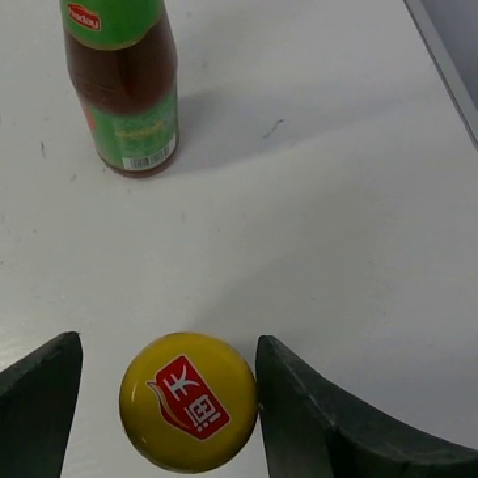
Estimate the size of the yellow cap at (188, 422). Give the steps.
Actual size ~ 3.8 cm
Edges: (188, 333), (188, 472)
Size in the image = 472 - 333 = 139 px
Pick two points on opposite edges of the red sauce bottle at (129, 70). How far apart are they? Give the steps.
Actual size ~ 4.9 cm
Edges: (70, 77), (176, 65)
Size in the image = sqrt((176 - 70)**2 + (77 - 65)**2) = 107 px
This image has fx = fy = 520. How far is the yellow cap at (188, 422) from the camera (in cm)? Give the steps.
Distance from the camera = focal length * actual size / size in the image = 520 * 3.8 / 139 = 14.2 cm
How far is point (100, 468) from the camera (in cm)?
29.7
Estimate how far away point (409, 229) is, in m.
0.32
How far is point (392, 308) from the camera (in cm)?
31.4
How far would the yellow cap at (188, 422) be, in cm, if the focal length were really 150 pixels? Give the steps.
Distance from the camera = focal length * actual size / size in the image = 150 * 3.8 / 139 = 4.1 cm
